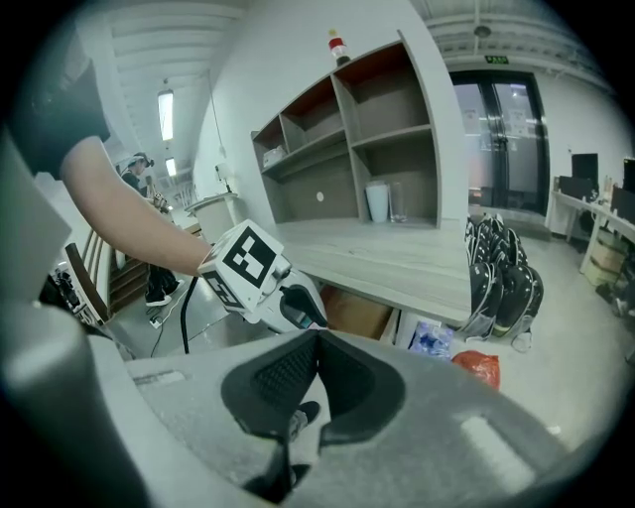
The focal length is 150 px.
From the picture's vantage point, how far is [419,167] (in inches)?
16.33

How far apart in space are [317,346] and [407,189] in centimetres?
58.1

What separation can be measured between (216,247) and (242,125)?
140.0 centimetres

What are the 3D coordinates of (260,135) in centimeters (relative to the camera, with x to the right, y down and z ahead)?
(-34.6, -68.6, 69.5)

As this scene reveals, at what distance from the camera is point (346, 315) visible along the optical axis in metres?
0.348

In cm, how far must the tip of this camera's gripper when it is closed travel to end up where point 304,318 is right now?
15.1

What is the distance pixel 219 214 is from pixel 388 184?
1275 millimetres

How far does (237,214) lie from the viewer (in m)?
1.732

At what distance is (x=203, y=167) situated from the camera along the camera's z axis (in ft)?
6.796

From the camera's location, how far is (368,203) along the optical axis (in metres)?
0.524

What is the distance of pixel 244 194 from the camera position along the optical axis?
138.5cm

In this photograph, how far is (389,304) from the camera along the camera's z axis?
0.632 feet

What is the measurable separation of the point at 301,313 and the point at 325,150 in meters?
0.676

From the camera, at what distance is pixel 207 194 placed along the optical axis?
2517 millimetres

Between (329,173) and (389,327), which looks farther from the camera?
(329,173)

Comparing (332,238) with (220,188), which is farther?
(220,188)

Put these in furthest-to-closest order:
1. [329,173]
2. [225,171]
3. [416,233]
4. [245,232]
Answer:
1. [225,171]
2. [329,173]
3. [416,233]
4. [245,232]

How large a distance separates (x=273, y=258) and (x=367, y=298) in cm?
15.1

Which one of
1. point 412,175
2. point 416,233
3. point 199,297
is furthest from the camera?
point 199,297

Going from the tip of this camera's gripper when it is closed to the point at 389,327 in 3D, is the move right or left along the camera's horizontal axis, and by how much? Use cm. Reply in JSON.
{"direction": "right", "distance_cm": 13.0}

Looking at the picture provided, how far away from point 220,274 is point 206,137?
2.708m

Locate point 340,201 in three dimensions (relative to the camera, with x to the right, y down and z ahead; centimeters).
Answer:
(9.8, -25.7, 70.5)

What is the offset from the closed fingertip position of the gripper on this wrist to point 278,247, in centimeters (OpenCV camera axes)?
(-4.8, -6.2, 8.5)

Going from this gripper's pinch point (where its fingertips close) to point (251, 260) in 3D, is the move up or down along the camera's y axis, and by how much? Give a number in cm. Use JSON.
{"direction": "up", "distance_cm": 4.7}

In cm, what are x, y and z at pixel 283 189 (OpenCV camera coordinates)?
(-24.8, -43.5, 93.2)

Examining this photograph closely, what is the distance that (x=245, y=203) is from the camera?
4.728 ft

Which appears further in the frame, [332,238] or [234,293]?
[332,238]
